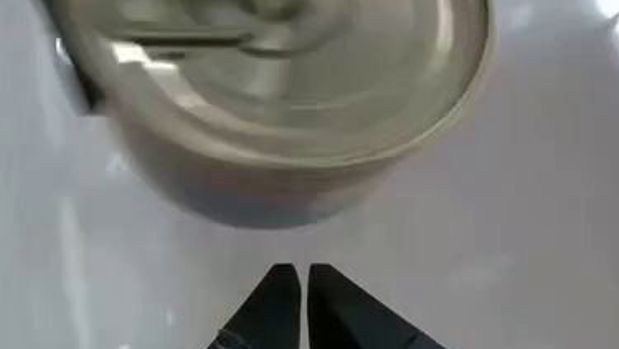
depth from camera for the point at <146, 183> 11.1 in.
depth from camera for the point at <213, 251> 10.9 in.
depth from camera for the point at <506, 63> 14.3 in.
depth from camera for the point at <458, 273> 11.9 in.
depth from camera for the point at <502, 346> 11.5 in.
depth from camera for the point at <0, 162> 10.7 in.
